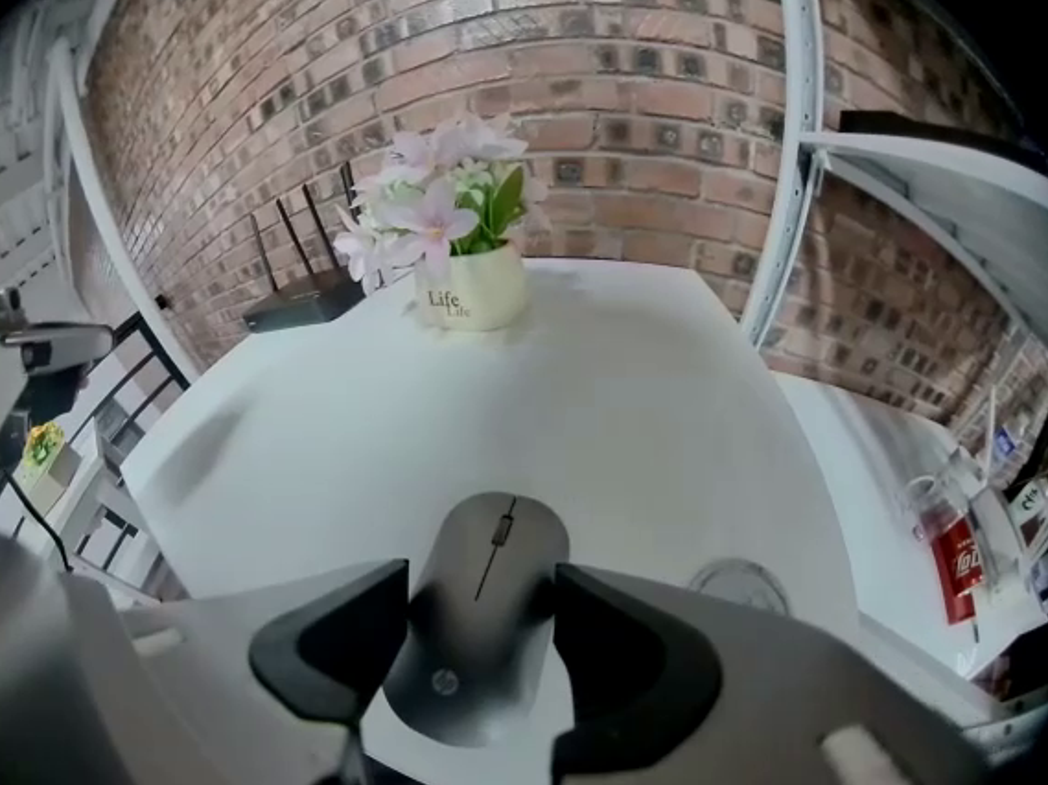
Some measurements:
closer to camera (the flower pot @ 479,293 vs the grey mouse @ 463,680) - the grey mouse
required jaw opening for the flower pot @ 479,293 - 7.4 cm
